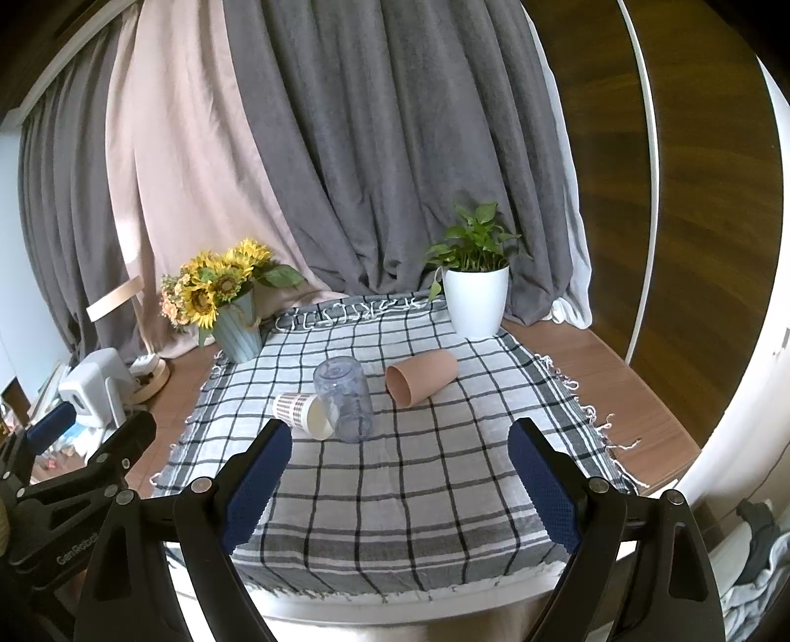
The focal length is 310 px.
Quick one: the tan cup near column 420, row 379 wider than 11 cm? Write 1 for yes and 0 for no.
0
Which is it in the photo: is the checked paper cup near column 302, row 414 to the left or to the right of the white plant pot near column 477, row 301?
left
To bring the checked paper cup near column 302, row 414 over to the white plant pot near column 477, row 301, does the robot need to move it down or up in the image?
up
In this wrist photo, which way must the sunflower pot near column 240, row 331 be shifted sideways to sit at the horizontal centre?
right
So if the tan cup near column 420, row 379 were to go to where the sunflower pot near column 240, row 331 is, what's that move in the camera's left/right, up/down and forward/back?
left: 39.5 cm, up: 7.8 cm, forward: 17.1 cm
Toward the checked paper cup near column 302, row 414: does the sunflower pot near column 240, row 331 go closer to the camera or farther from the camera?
closer
